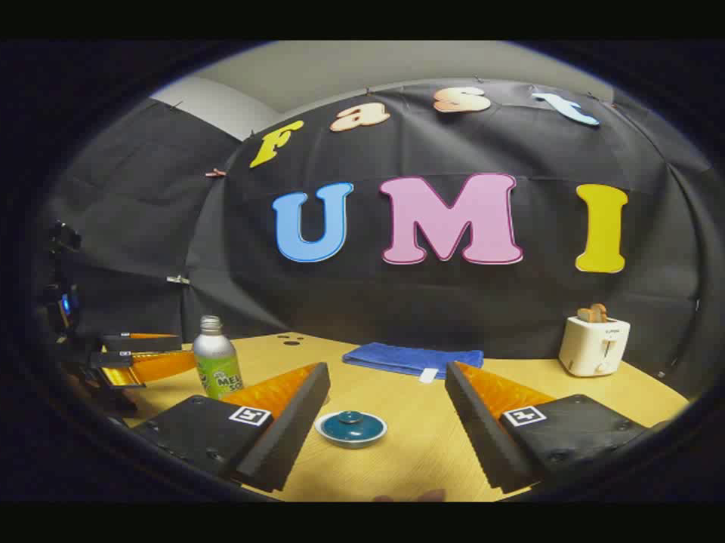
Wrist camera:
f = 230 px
If I'm looking through this camera, how far away is the surface at (572,307)?
about 37.9 cm
Estimate depth: the surface at (427,296).
about 58.9 cm
What's nearer the camera in this picture, the surface at (219,338) or the surface at (311,310)?
the surface at (219,338)
